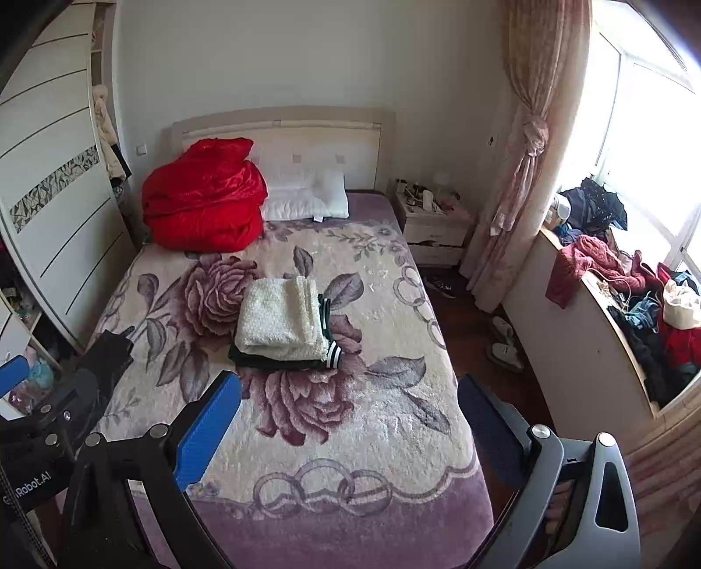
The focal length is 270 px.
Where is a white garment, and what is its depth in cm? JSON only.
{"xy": [278, 317], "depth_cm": 89.2}
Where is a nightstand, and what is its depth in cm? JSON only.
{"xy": [434, 236], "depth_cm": 196.0}
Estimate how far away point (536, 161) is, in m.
1.137
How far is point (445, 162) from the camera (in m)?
1.950
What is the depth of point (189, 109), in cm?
142.4
